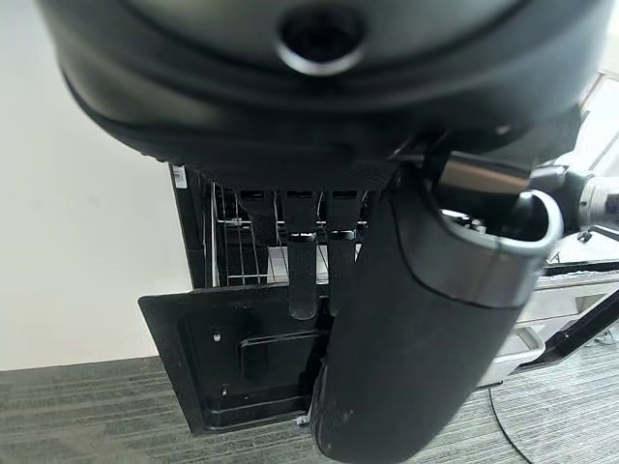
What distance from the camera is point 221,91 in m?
0.048

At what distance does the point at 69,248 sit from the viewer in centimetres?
51.3

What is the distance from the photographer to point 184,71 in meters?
0.046

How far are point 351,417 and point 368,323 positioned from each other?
0.037m

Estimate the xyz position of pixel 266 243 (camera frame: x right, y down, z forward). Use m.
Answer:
(-0.031, 0.000, 0.155)

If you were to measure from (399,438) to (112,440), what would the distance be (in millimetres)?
832

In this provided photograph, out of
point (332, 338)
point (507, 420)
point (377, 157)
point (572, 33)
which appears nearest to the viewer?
point (572, 33)

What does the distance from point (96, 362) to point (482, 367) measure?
3.173 feet

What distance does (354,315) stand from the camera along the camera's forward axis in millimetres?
83

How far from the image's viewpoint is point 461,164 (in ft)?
0.190

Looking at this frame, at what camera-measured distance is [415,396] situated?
0.255 ft

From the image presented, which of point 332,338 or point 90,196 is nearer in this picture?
point 332,338

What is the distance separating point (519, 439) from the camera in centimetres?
79.1

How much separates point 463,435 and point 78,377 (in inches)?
39.00

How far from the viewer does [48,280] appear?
0.549 metres

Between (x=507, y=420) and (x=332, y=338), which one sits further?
(x=507, y=420)

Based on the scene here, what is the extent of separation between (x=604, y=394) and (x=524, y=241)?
1.280m

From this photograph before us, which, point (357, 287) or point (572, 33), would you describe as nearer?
point (572, 33)

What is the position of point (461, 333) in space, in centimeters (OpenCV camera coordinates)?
(3.0, 1.9, 6.4)

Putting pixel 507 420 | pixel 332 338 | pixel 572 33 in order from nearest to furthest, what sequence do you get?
pixel 572 33
pixel 332 338
pixel 507 420

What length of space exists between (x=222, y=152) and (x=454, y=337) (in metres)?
0.064

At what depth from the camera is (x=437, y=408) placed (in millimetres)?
80

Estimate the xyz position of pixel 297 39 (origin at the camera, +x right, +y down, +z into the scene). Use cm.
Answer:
(-0.4, -3.0, 4.4)
